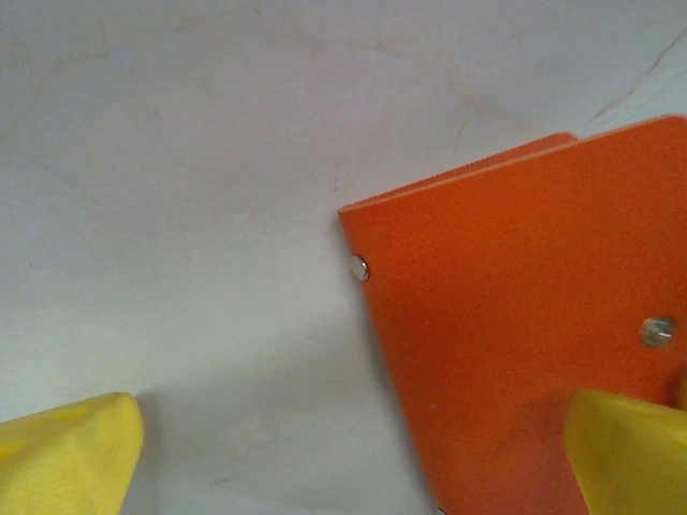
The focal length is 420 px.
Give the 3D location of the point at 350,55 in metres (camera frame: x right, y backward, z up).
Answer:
(0.002, -0.099, 0.048)

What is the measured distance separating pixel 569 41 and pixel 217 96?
91mm

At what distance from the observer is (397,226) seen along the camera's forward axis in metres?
0.095

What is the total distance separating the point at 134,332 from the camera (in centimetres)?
9.9

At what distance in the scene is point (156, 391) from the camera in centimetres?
10.2

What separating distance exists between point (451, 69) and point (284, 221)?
2.21 inches

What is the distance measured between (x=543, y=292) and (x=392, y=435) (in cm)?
5.6

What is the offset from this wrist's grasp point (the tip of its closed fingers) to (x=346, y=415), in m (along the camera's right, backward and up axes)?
(-0.001, -0.020, -0.008)

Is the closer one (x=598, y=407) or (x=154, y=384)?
(x=598, y=407)

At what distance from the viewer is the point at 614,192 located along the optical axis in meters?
0.095

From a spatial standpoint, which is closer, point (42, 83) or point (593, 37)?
point (42, 83)

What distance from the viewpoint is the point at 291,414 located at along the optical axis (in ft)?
0.362

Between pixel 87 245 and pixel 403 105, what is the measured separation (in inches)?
3.18

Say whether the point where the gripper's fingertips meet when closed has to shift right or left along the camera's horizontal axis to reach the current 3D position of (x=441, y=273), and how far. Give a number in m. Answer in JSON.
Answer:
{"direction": "right", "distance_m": 0.021}

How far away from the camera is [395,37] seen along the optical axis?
3.96 inches

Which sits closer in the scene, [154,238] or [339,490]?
[154,238]

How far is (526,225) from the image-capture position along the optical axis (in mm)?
97

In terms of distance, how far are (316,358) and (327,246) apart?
30 mm

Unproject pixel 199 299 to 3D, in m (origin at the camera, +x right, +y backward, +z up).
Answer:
(-0.035, -0.101, -0.010)

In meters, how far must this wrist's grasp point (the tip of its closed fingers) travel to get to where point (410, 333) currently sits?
0.023

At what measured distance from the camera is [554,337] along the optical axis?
10.3 centimetres

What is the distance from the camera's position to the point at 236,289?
0.102 metres

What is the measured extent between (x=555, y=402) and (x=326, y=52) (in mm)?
103

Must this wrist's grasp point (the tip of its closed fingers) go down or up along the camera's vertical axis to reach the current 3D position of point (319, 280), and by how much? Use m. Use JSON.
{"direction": "up", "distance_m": 0.029}

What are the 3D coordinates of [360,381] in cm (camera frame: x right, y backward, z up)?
(0.4, -11.3, -3.3)
